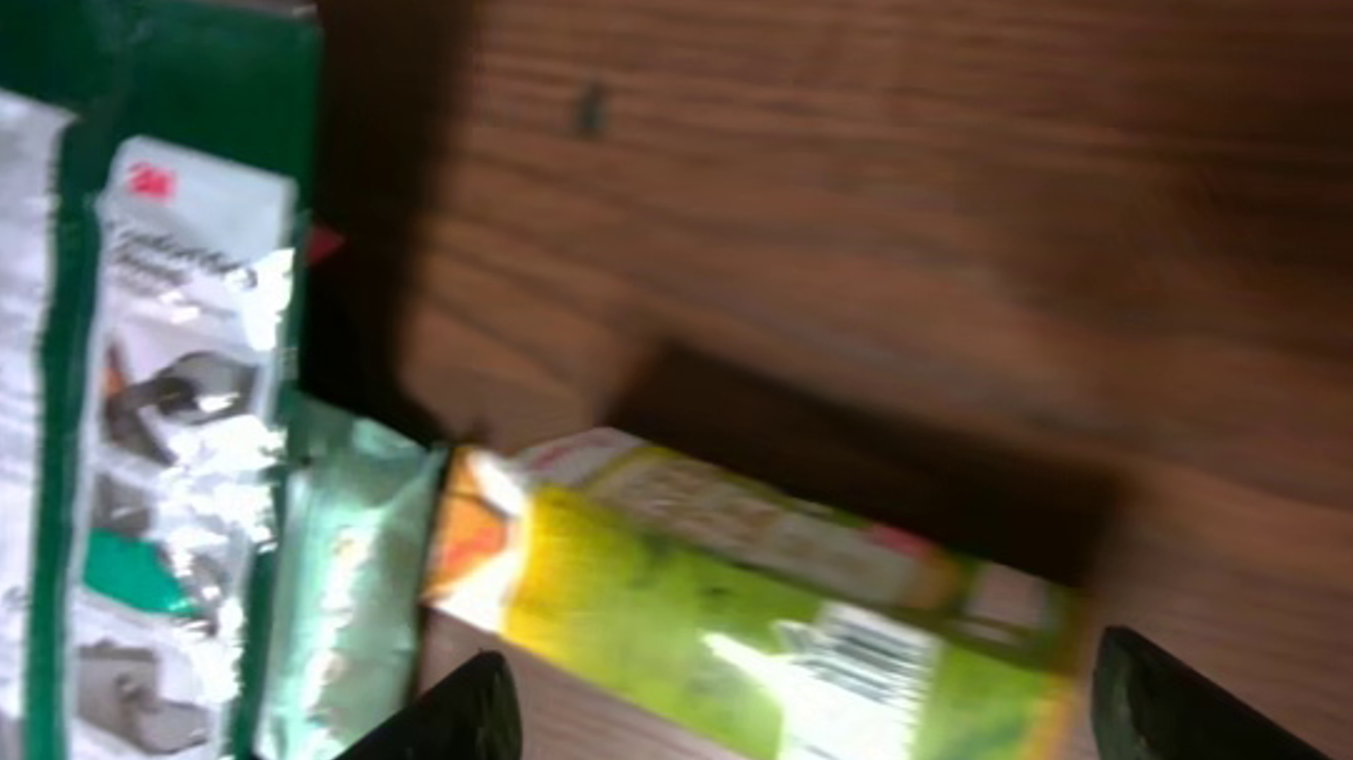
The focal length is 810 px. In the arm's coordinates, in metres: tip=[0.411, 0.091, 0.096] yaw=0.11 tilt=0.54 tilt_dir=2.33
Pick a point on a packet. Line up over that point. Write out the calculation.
Packet: at (834, 643)
Spot straight below the gripper: (895, 602)
Gap right in the image ~ -0.010 m
Gap up in the image ~ -0.007 m
Image right, in the arm's axes = (cos(yaw), sin(yaw)) = (cos(0.11), sin(0.11)) = (0.994, 0.110)
Image up, in the arm's axes = (-sin(yaw), cos(yaw)) = (-0.110, 0.994)
Move = gap right * image right + gap up * image up = -0.010 * (0.994, 0.110) + (-0.007) * (-0.110, 0.994) = (-0.009, -0.008) m
Goal = tip + move = (0.411, 0.091) + (-0.009, -0.008) = (0.402, 0.083) m
Length of the move = sqrt((-0.009)**2 + (-0.008)**2) = 0.012 m
Lined up to begin with (within 0.02 m)? 0.012 < 0.02, so yes
